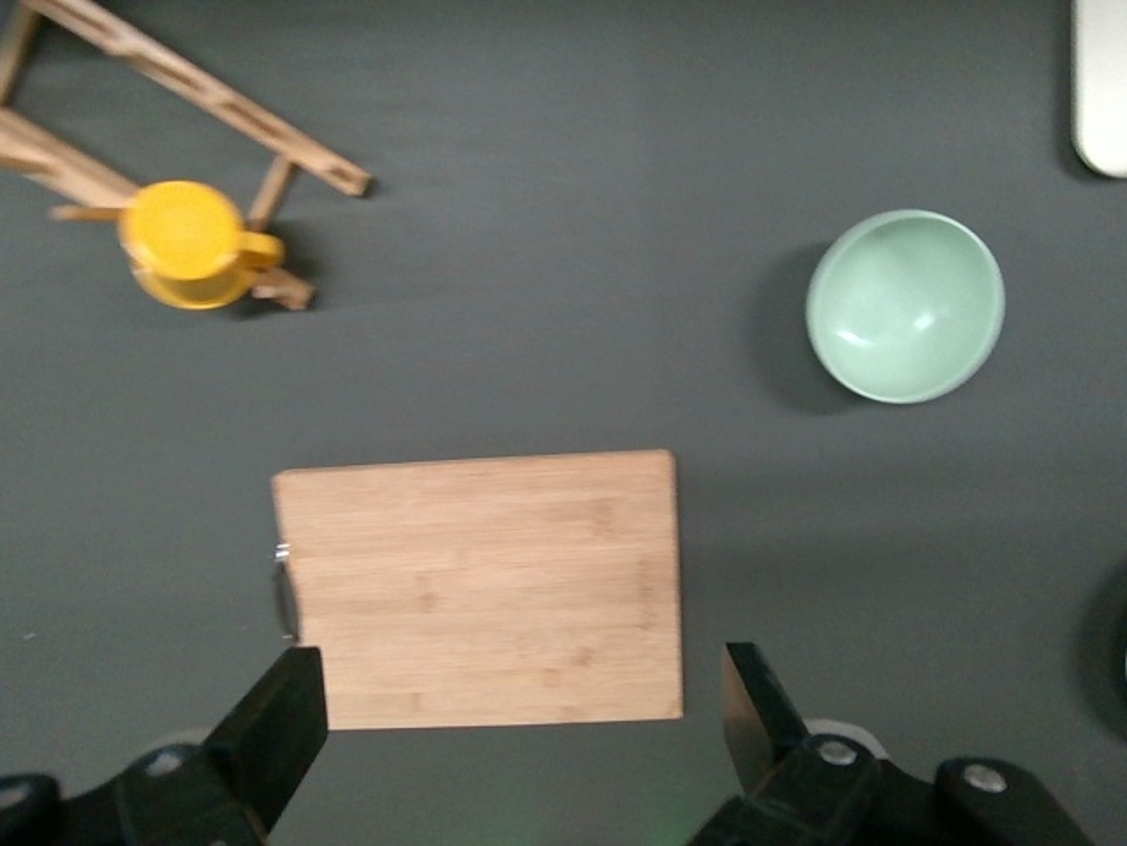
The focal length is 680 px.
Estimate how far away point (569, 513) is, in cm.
56.4
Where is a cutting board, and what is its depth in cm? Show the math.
Position in the image: (483, 591)
Edges: (294, 601), (678, 584)
Apparent size = √((678 - 294)² + (601 - 584)²) = 384 px
Actual size ≈ 33.1 cm
Distance = focal length × actual size / apparent size = 680 × 33.1 / 384 = 58.6 cm
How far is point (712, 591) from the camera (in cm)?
58.4
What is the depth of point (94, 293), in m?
0.56
